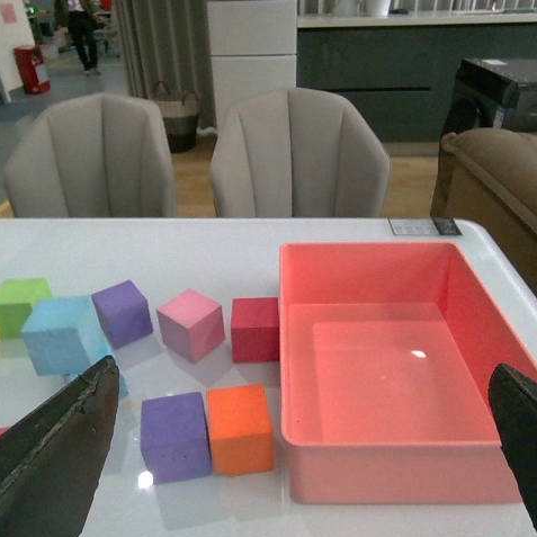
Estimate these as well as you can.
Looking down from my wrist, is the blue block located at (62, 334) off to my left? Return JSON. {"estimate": true}
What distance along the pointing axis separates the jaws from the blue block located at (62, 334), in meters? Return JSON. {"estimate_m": 0.293}
